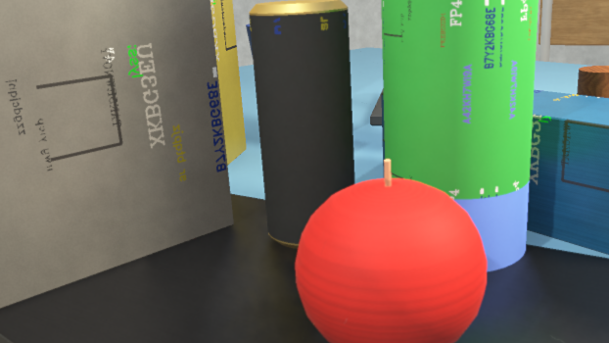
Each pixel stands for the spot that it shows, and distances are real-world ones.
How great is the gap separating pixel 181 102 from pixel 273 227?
0.288ft

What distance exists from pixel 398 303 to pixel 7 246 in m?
0.201

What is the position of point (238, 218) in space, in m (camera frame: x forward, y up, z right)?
(0.412, -0.030, -0.043)

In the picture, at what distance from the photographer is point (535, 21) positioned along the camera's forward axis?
29.6 centimetres

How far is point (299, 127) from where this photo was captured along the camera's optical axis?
0.333 m

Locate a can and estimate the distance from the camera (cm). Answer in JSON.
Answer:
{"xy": [302, 108], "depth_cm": 32.9}

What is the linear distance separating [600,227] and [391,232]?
16.8cm

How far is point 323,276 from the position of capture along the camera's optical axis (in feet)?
0.741

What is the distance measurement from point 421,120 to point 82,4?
0.174 m

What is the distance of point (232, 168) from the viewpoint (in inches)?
20.79

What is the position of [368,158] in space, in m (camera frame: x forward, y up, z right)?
(0.531, 0.011, 0.054)

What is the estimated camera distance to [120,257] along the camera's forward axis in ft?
1.155

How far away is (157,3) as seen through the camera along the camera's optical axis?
1.113ft

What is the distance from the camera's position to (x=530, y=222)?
36.4 cm

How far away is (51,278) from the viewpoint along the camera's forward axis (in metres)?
0.328
